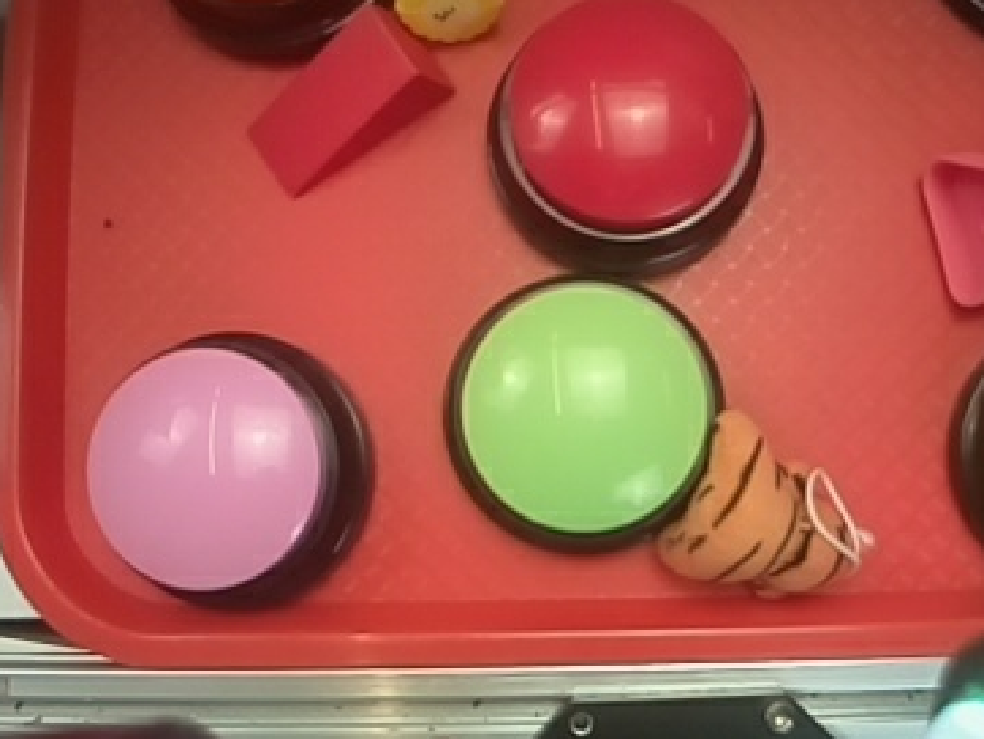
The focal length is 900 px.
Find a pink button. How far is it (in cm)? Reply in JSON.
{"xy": [629, 104], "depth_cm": 25.8}
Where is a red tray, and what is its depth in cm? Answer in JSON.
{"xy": [150, 235], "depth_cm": 29.5}
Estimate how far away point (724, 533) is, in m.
0.257
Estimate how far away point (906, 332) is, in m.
0.295
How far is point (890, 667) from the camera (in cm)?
28.8
